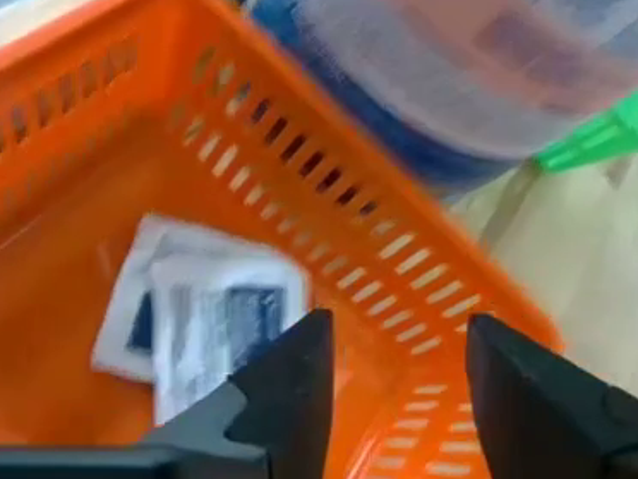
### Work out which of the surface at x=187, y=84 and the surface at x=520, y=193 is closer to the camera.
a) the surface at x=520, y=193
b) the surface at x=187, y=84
b

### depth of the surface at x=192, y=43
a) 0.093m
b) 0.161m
b

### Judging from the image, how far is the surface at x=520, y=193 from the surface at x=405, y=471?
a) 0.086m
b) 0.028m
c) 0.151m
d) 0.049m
c

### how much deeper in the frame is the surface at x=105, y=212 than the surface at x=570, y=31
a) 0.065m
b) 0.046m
a

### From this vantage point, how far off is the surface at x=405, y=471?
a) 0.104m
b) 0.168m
b

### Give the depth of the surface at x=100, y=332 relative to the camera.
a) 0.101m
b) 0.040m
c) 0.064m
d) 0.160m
d

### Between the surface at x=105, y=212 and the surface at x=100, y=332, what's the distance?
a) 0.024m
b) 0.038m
b

